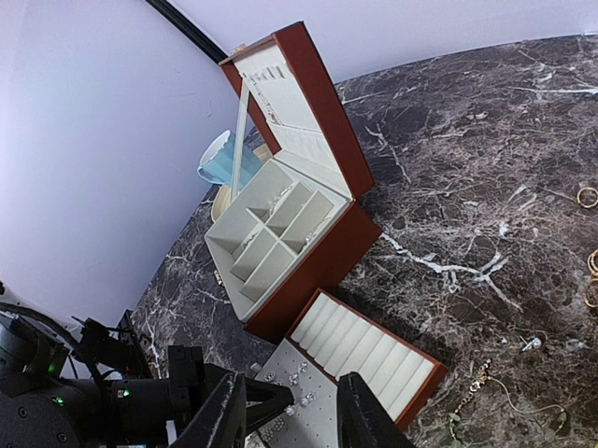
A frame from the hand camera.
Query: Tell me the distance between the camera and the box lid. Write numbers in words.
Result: three hundred forty-four millimetres
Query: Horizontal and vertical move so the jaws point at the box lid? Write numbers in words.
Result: seven millimetres to the right; fifty millimetres up
